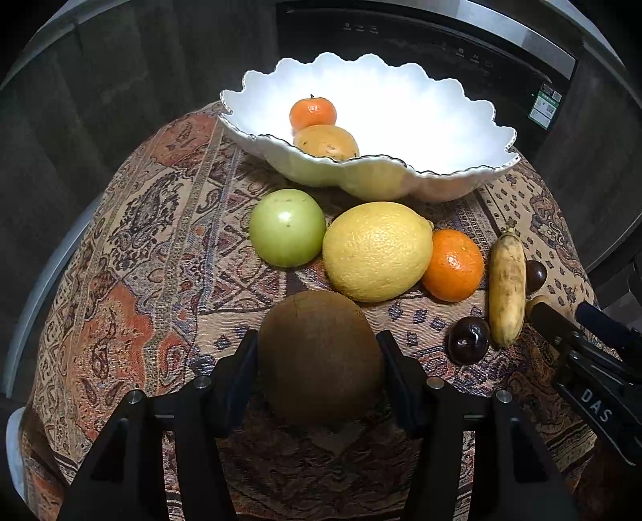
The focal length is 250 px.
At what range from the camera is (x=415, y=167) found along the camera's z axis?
20.3cm

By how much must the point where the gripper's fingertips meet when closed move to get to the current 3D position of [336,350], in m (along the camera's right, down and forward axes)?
(0.007, -0.006, -0.044)

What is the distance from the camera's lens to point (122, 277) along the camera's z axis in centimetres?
15.4

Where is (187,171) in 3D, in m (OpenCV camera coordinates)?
(-0.134, -0.104, 0.215)

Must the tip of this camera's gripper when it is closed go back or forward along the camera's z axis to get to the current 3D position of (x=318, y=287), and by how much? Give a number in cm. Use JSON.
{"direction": "forward", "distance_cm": 2.3}

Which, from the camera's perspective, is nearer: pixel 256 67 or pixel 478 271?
pixel 478 271

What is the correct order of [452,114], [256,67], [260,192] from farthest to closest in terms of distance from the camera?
[256,67] → [452,114] → [260,192]

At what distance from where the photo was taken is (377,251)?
11.4 cm

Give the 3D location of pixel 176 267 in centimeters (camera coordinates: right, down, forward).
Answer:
(-10.3, -0.4, 16.0)

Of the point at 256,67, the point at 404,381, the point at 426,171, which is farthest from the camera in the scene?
the point at 256,67

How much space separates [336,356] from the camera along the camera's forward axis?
0.085m

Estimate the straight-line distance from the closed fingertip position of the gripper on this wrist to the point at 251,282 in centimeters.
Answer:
5.6

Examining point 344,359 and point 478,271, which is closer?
point 344,359

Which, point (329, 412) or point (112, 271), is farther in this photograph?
point (112, 271)

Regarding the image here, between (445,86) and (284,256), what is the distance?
0.299m

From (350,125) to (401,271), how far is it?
202mm

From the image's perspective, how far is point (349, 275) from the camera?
0.119 meters

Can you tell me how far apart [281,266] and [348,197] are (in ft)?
0.280

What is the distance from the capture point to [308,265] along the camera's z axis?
0.161 metres

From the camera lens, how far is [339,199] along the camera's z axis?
191 mm

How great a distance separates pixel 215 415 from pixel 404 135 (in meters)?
0.286

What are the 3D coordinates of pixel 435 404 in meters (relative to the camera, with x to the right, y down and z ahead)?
(0.037, 0.041, 0.063)

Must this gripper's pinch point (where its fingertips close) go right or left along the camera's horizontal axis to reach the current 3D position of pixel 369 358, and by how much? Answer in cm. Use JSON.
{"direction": "right", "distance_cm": 2.0}

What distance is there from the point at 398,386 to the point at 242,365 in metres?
0.057

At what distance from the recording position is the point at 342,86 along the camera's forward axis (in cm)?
25.5

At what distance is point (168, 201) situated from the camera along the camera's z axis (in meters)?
0.194

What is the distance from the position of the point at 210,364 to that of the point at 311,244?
0.092 metres
